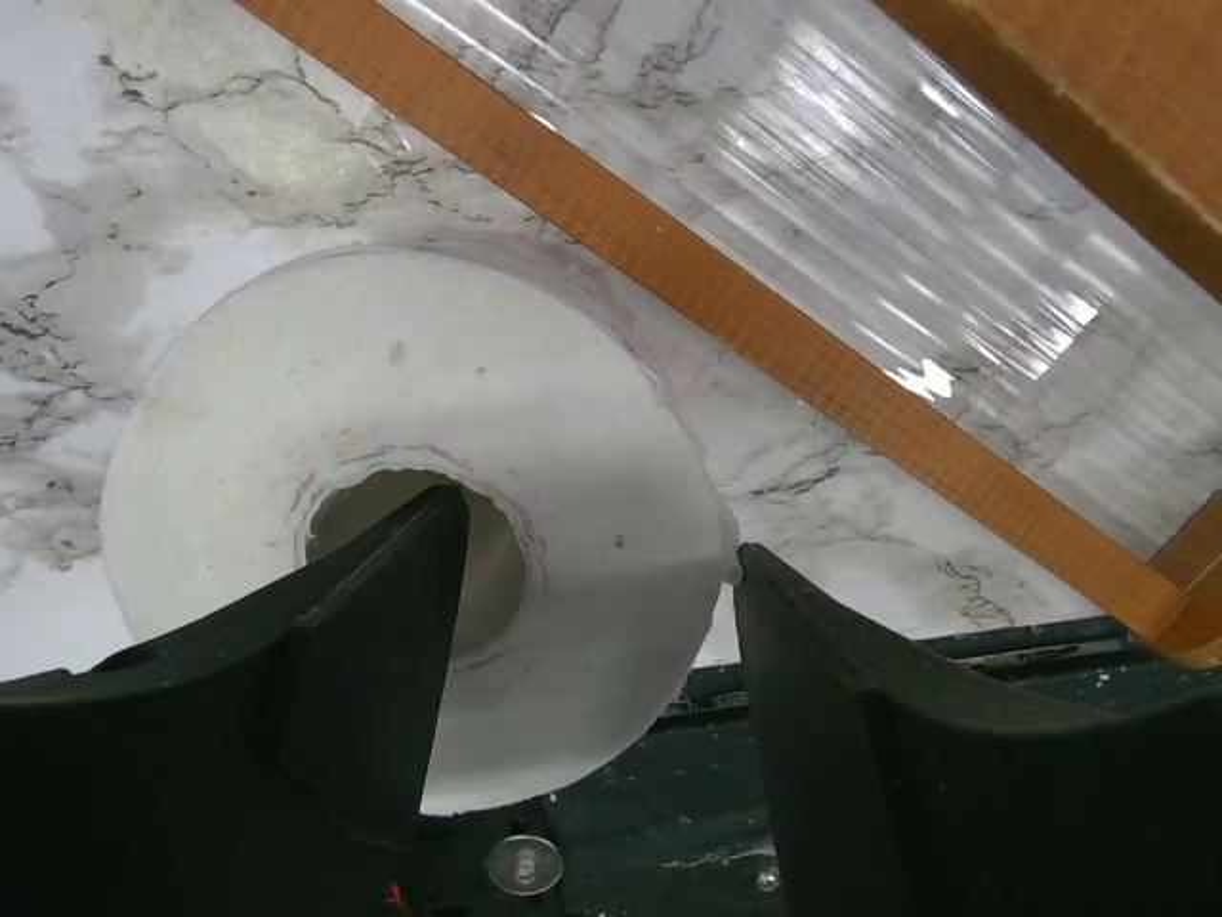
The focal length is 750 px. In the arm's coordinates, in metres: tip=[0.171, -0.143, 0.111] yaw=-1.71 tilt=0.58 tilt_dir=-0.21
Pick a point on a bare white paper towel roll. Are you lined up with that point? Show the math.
Bare white paper towel roll: at (573, 421)
Going straight down, the gripper lands at: (584, 561)
Offset right in the picture ≈ -0.001 m
Offset up in the picture ≈ 0.032 m
Picture right, in the arm's axes = (cos(yaw), sin(yaw)) = (cos(-1.71), sin(-1.71)) = (-0.139, -0.990)
Picture up, in the arm's axes = (-sin(yaw), cos(yaw)) = (0.990, -0.139)
Move = offset right × picture right + offset up × picture up = -0.001 × (-0.139, -0.990) + 0.032 × (0.990, -0.139) = (0.032, -0.003) m
New position = tip + move = (0.171, -0.143) + (0.032, -0.003) = (0.203, -0.146) m
Distance to move = √(0.032² + (-0.003)²) = 0.032 m
Lined up (within 0.02 m)? 0.032 ≥ 0.02, so no
